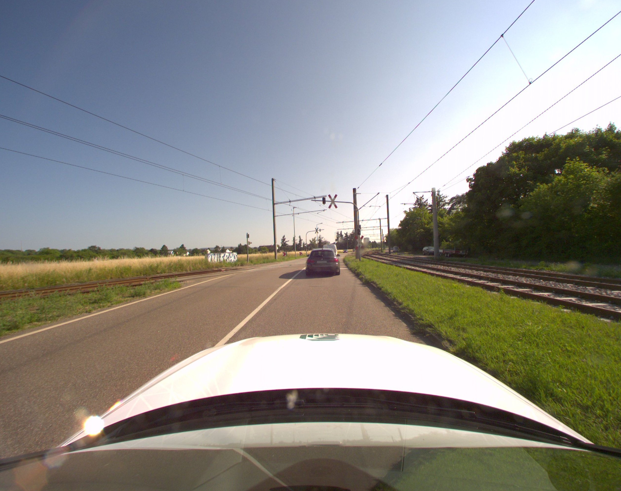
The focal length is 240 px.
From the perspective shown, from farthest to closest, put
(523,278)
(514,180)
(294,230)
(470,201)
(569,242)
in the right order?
(294,230)
(470,201)
(514,180)
(569,242)
(523,278)

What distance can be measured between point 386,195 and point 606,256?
37.1 m

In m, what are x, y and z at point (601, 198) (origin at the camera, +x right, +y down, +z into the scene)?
(18.84, -3.00, 14.95)

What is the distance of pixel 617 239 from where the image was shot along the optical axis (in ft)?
46.6

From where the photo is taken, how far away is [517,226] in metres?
21.2

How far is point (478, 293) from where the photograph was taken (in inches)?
220

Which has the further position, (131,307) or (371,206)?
(371,206)

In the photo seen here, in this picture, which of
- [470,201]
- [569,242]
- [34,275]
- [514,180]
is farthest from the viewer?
[470,201]

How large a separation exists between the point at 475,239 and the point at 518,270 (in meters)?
16.4

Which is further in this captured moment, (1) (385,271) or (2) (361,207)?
(2) (361,207)

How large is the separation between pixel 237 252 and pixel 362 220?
3253 centimetres

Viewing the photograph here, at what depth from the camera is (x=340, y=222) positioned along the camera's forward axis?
53.2m

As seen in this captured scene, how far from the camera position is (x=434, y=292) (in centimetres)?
604

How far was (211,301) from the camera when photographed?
6879 millimetres

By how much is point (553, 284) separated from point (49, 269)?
22.0 metres

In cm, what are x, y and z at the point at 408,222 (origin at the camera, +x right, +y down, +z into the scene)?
(2304, -539, 5527)

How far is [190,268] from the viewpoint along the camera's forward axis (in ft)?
61.7

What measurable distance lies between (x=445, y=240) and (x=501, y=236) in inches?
557

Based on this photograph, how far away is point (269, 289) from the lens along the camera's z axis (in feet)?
28.1

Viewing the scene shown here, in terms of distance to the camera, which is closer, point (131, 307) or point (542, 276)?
point (131, 307)

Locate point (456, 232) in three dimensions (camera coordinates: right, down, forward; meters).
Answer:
(18.64, -1.62, 30.04)

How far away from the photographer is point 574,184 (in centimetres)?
1699

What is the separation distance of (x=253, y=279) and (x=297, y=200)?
1940cm
